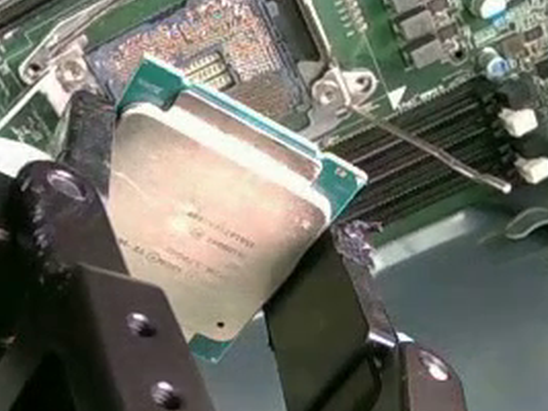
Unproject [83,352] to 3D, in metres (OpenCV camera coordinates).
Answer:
(-0.019, 0.015, 0.080)

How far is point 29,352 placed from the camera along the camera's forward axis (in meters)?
0.091

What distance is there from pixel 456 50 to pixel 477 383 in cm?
10.9

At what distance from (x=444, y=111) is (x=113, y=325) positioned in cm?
22.3

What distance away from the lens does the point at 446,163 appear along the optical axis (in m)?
0.299

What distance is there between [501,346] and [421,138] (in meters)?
0.077

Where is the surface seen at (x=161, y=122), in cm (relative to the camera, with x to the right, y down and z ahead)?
(-1.9, -1.4, 13.6)

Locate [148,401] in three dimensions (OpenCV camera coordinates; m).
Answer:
(-0.012, 0.019, 0.076)

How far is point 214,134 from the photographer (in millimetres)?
140

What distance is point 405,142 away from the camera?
11.57 inches

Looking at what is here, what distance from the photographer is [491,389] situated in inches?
9.65

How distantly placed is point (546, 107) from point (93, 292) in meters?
0.243

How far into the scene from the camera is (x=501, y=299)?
0.276 m

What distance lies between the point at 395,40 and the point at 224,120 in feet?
0.494

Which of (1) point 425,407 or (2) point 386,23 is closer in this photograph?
(1) point 425,407

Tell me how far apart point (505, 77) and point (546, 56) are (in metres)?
0.015

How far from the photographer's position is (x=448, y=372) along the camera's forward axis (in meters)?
0.127

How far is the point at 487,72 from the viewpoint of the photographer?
0.280 metres

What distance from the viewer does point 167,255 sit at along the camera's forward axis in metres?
0.150
